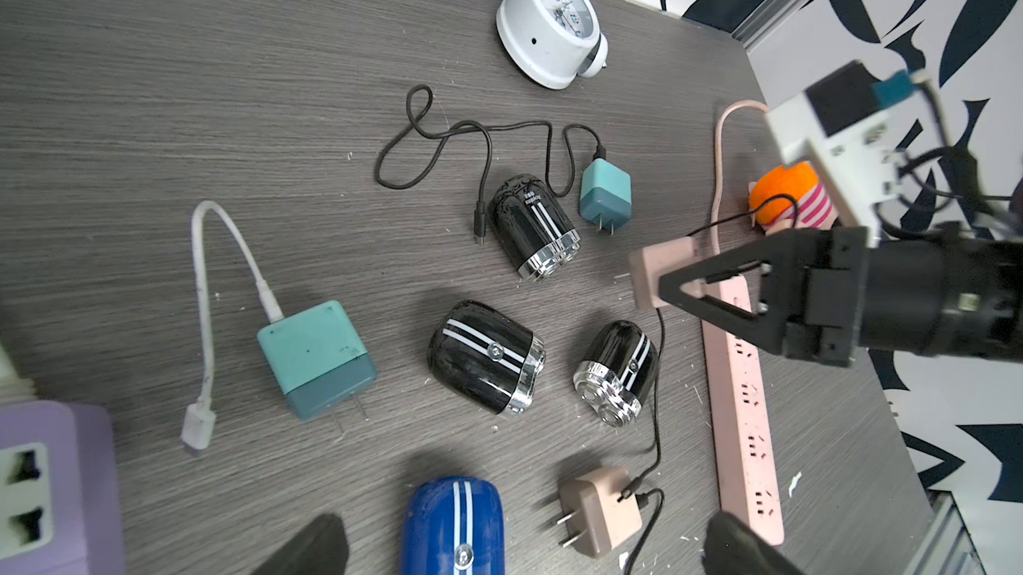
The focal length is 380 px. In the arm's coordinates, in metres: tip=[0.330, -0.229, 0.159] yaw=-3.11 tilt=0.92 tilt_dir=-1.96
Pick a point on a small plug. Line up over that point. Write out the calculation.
Small plug: at (198, 429)
Where the gripper would land: (409, 502)
Error right in the picture: about -0.094 m
Error up in the picture: about 0.031 m
Picture right, in the arm's axes = (cos(yaw), sin(yaw)) = (cos(-3.11), sin(-3.11)) = (-1.000, -0.032)
Picture up, in the arm's axes = (-sin(yaw), cos(yaw)) = (0.032, -1.000)
Move = error right * picture right + error up * picture up = -0.094 * (-1.000, -0.032) + 0.031 * (0.032, -1.000) = (0.095, -0.028) m
New position = tip + move = (0.330, -0.229) + (0.095, -0.028) = (0.425, -0.257) m
Length of the move = sqrt(0.095^2 + (-0.028)^2) = 0.099 m
Already lined up (within 0.02 m)? 0.099 >= 0.02, so no
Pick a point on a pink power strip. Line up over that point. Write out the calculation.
Pink power strip: at (735, 380)
Where the gripper would land: (409, 502)
Error right in the picture: about 0.278 m
Error up in the picture: about 0.083 m
Picture right, in the arm's axes = (cos(yaw), sin(yaw)) = (cos(-3.11), sin(-3.11)) = (-1.000, -0.032)
Picture up, in the arm's axes = (-sin(yaw), cos(yaw)) = (0.032, -1.000)
Move = error right * picture right + error up * picture up = 0.278 * (-1.000, -0.032) + 0.083 * (0.032, -1.000) = (-0.275, -0.092) m
New position = tip + move = (0.330, -0.229) + (-0.275, -0.092) = (0.055, -0.321) m
Length of the move = sqrt((-0.275)^2 + (-0.092)^2) = 0.290 m
Already lined up (within 0.02 m)? 0.290 >= 0.02, so no
